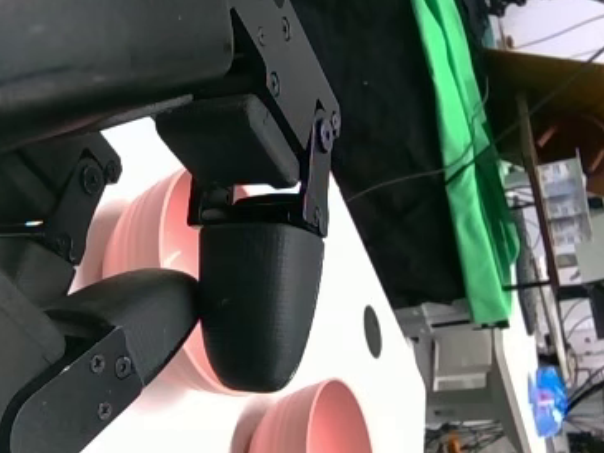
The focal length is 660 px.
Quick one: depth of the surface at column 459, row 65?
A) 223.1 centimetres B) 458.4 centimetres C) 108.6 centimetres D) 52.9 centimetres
C)
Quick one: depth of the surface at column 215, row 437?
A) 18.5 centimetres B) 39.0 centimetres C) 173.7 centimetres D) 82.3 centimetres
B)
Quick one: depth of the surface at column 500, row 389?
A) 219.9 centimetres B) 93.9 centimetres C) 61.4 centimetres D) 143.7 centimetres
D)
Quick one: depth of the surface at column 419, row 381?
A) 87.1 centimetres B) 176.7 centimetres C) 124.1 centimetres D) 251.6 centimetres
A)
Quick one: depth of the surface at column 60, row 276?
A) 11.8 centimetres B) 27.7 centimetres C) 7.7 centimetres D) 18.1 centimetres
A)
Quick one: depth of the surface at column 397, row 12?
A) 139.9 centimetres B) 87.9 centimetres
B)
